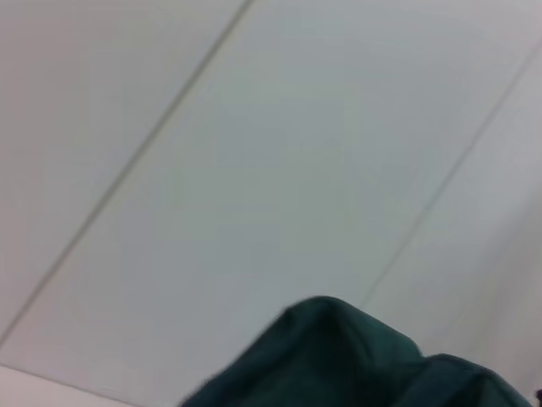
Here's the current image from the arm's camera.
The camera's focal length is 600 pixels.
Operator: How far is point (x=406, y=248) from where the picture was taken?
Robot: About 729 mm from the camera.
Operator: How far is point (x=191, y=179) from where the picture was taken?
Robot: About 498 mm from the camera.
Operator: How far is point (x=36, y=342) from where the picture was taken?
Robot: About 474 mm from the camera.
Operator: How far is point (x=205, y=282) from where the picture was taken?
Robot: About 554 mm from the camera.
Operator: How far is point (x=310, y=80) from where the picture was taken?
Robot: About 532 mm from the camera.
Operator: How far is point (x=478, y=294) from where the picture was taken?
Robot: About 890 mm from the camera.
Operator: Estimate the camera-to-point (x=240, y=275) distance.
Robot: Roughly 577 mm.
